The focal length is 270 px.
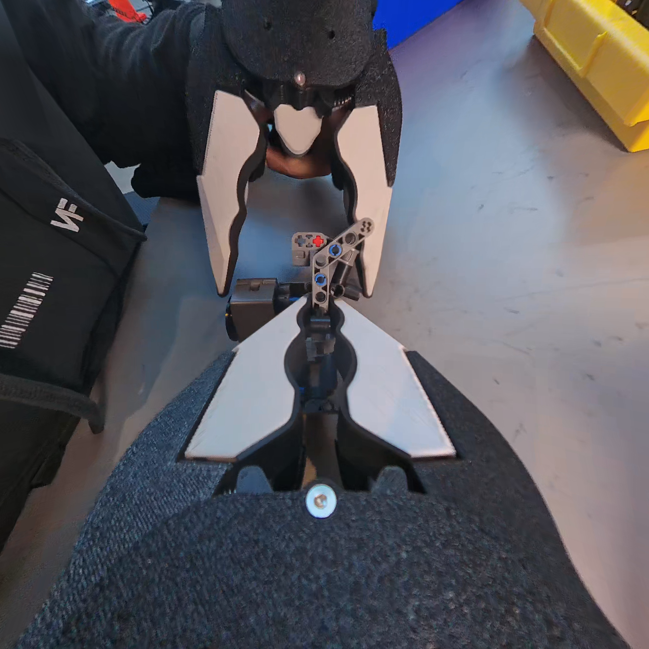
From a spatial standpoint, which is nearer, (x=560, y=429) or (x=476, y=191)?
(x=560, y=429)

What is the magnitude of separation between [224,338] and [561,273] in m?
0.226

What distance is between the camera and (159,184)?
0.966ft

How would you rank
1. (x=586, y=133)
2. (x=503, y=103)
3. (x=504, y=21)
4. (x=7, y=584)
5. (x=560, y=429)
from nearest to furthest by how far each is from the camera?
(x=560, y=429)
(x=7, y=584)
(x=586, y=133)
(x=503, y=103)
(x=504, y=21)

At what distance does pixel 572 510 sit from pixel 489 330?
90 mm

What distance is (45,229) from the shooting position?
184mm

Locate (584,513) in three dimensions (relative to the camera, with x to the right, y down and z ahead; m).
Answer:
(0.114, 0.083, 0.119)

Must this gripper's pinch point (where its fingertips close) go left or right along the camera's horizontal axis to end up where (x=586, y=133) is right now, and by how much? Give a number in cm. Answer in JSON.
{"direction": "right", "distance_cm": 19.5}

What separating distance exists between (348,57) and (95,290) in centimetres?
22.8

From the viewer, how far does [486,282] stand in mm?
174

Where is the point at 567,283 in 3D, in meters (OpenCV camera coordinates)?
(0.144, -0.024, 0.162)

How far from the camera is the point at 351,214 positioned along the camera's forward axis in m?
0.159

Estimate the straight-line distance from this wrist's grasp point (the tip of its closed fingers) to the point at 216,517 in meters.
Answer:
0.116

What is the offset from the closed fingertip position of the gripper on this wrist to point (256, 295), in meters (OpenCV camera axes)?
(-0.039, -0.002, 0.002)

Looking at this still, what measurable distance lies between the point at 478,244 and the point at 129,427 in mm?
276

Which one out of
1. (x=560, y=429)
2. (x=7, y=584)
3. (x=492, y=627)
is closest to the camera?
(x=492, y=627)

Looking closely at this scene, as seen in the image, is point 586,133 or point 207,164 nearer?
point 207,164

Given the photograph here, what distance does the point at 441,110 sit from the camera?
253mm

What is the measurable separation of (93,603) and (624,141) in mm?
325

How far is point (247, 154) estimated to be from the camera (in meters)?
0.142

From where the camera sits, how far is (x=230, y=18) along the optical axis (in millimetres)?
125

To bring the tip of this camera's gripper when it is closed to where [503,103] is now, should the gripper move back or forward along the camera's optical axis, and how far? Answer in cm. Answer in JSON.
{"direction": "forward", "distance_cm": 8.4}

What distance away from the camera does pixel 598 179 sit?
0.184 meters

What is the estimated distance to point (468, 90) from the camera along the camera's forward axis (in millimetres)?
256

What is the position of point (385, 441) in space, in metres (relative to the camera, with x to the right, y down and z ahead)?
(0.015, 0.028, 0.066)

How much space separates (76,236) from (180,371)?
12.5 cm
